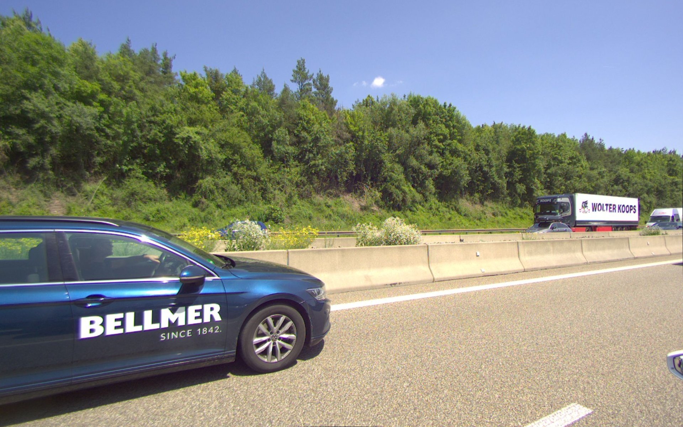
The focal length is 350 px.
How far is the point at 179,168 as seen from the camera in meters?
33.3

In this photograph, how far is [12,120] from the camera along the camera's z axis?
27.4m

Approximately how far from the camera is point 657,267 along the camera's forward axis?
34.1ft

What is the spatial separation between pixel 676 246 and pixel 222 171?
3240cm

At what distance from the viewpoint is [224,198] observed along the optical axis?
106 ft

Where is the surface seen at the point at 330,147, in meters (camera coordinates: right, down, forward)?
(-1.55, -7.45, 39.55)

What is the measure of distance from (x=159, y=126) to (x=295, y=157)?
45.4ft

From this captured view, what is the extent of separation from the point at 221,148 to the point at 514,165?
47905 mm

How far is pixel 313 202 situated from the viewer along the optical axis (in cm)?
3739

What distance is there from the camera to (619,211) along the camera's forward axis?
124ft

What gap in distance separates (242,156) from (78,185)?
534 inches

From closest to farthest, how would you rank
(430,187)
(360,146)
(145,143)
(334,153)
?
(145,143), (334,153), (360,146), (430,187)

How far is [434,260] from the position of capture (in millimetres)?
8395

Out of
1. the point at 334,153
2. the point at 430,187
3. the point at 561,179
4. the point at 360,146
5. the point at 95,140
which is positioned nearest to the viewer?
the point at 95,140

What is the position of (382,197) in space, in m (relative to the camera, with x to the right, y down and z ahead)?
(4.81, -2.19, 43.19)

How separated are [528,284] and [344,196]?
3392 centimetres

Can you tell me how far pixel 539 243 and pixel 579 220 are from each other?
27.9 m

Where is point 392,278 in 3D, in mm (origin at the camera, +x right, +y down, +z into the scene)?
(1041, 1286, 7516)

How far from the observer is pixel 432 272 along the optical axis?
813 centimetres

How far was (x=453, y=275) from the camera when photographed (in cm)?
839

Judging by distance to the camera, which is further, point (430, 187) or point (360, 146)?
point (430, 187)

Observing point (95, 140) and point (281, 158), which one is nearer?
point (95, 140)

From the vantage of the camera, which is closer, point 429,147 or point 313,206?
point 313,206
